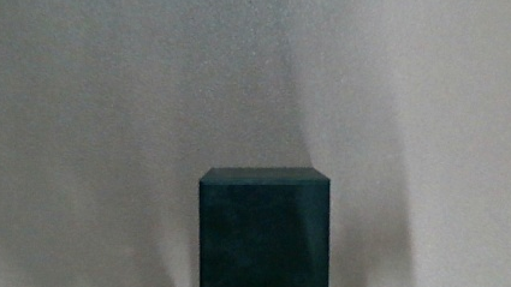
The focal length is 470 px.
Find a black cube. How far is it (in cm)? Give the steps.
Location: (265, 222)
Edges: (200, 237), (328, 237)
Apparent span = 328 - 200 = 128 px
Real span ≈ 3.3 cm
Depth = focal length * real span / apparent span = 470 * 3.3 / 128 = 12.1 cm
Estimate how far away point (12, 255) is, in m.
0.152
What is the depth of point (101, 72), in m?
0.151
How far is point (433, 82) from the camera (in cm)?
16.0
